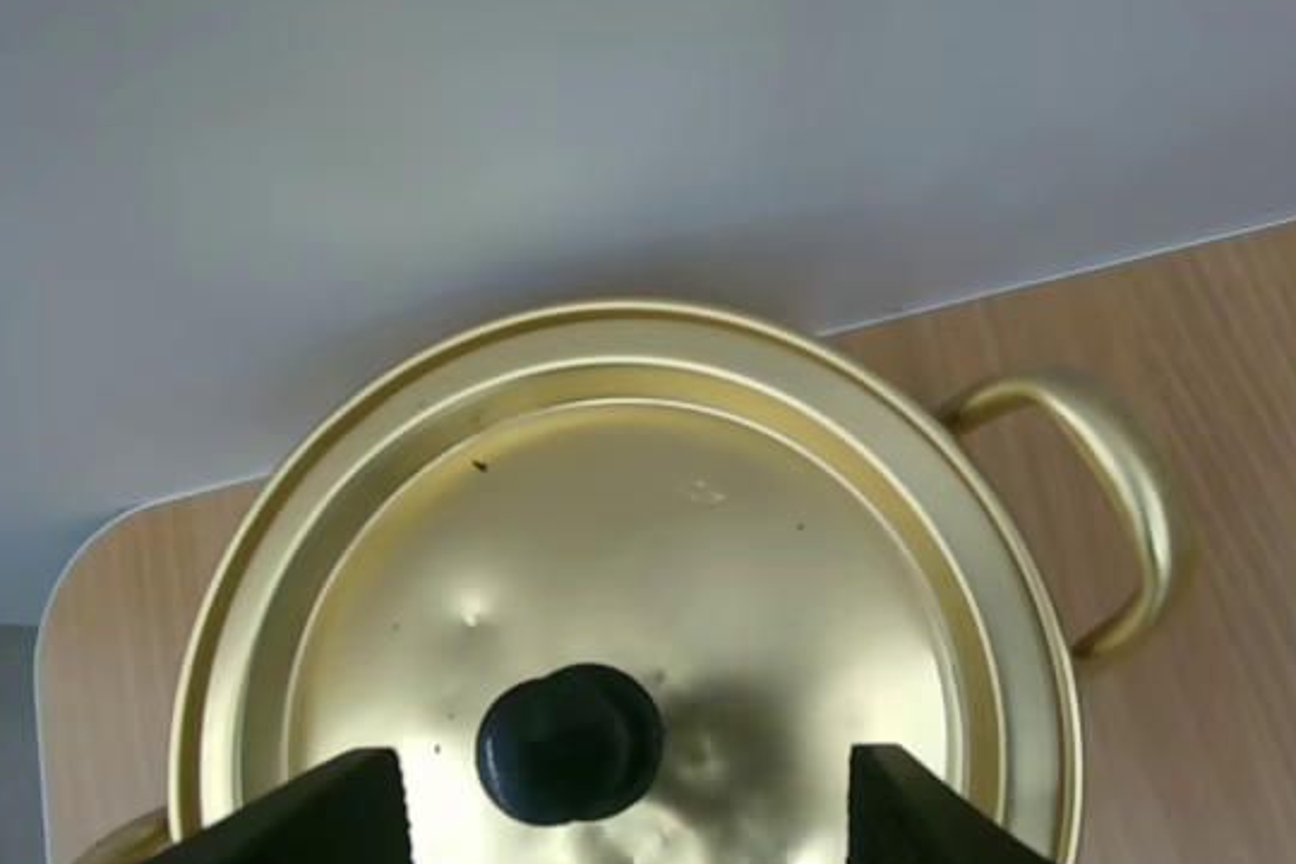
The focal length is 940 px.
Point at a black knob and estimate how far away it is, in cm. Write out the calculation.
Location: (574, 745)
Edge pixels: (476, 765), (664, 727)
Size in the image = sqrt((664 - 476)^2 + (765 - 727)^2) = 192 px
Physical size: about 3.3 cm
Depth = focal length * physical size / size in the image = 940 * 3.3 / 192 = 16.2 cm
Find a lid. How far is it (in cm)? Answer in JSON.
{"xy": [663, 694], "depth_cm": 17.1}
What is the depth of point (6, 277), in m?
0.152
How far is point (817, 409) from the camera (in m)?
0.173
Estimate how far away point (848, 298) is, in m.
0.234
